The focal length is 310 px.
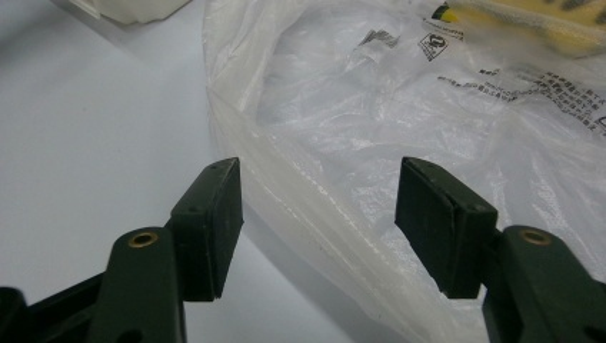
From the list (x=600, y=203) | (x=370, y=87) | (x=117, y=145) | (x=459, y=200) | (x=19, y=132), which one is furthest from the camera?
(x=19, y=132)

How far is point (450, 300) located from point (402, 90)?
13.1 centimetres

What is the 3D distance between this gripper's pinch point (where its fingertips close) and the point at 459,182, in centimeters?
4.4

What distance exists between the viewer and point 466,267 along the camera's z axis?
7.5cm

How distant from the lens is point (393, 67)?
0.712 feet

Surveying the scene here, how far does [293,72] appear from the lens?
0.239 m

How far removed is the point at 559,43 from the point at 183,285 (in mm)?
229

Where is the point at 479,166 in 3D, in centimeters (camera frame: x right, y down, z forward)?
(9.6, -0.3, 16.8)

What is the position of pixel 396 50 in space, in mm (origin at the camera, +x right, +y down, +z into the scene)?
(68, -87, 224)

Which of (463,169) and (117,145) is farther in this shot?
(117,145)

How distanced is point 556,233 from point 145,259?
17.0 cm

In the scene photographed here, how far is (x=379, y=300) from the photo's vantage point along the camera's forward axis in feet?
0.472

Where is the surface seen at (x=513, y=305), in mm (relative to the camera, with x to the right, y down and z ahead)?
(43, 27, 63)

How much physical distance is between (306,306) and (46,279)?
0.163 metres

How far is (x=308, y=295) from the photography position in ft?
0.504

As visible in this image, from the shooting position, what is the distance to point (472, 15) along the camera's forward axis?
21.0 centimetres

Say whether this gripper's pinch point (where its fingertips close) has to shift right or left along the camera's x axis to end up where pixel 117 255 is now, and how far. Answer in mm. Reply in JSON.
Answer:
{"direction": "left", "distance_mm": 46}

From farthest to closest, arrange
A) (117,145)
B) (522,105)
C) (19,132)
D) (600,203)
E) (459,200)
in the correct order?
(19,132)
(117,145)
(522,105)
(600,203)
(459,200)

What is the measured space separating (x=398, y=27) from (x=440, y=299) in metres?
0.194

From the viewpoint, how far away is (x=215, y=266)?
0.073 m

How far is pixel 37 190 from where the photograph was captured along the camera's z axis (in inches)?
9.03

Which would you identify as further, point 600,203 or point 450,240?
point 600,203

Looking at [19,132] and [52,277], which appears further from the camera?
[19,132]

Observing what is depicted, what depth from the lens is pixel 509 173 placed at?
0.162 meters

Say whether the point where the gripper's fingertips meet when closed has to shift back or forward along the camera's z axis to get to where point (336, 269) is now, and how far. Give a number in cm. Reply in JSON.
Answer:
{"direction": "forward", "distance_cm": 4.4}

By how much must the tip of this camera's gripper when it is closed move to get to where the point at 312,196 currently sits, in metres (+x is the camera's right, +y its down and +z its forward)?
(-0.003, 0.008, 0.068)

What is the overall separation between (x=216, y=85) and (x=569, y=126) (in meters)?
0.234
